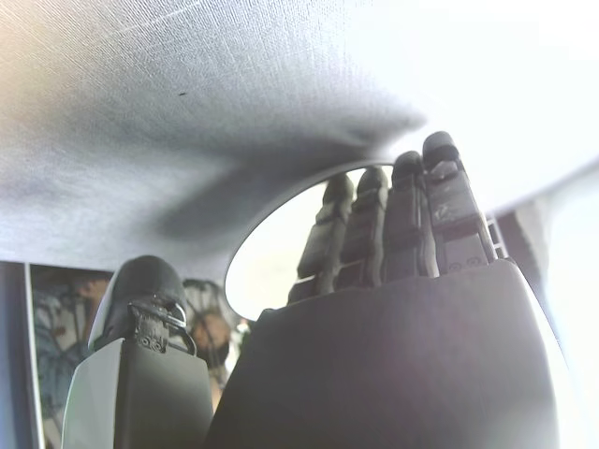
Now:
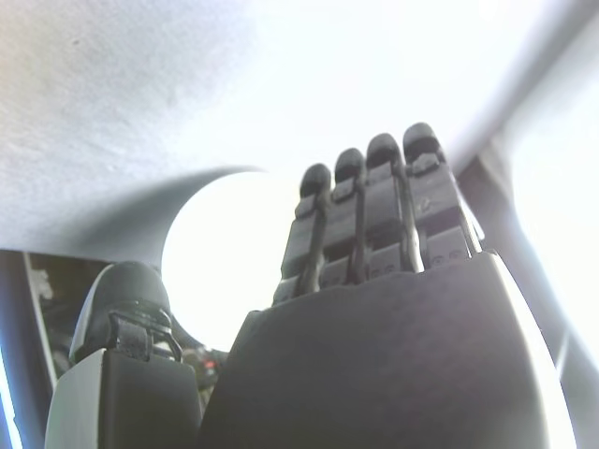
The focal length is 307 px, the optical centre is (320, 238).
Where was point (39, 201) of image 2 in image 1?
[87, 225]
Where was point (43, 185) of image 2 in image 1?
[98, 213]
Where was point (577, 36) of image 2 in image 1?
out of view
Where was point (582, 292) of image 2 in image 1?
out of view
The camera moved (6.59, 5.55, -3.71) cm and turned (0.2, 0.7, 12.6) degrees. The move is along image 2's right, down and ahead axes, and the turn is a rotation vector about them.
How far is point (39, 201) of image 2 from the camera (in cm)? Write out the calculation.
In image 1: (87, 225)
Lens distortion: small
Corrected for the turn = (87, 225) rotated by (-0.2, -0.7, -12.6) degrees = (84, 278)
Disparity in y = 278 − 201 = 77 px
Pixels from centre = 278 − 238 = 40 px
Depth = (focal length × move down − pixels from centre × move ahead) / disparity = (307 × 5.55 − 40 × (-3.71)) / 77 = (1703.85 − (-148.4)) / 77 = 1852.25 / 77 = 24.1 cm
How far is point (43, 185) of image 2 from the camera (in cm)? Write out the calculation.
In image 1: (98, 213)
Lens distortion: small
Corrected for the turn = (98, 213) rotated by (-0.2, -0.7, -12.6) degrees = (92, 264)
Disparity in y = 264 − 185 = 79 px
Pixels from centre = 264 − 238 = 26 px
Depth = (focal length × move down − pixels from centre × move ahead) / disparity = (307 × 5.55 − 26 × (-3.71)) / 79 = (1703.85 − (-96.46)) / 79 = 1800.31 / 79 = 22.8 cm
